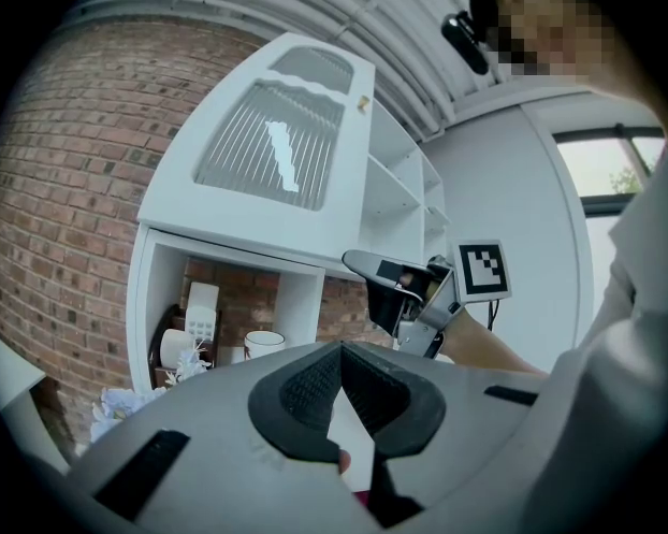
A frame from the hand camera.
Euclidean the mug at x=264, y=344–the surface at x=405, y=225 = 62.3 centimetres
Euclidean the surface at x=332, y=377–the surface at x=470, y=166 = 153.7 centimetres
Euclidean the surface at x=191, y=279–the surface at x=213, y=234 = 34.7 centimetres
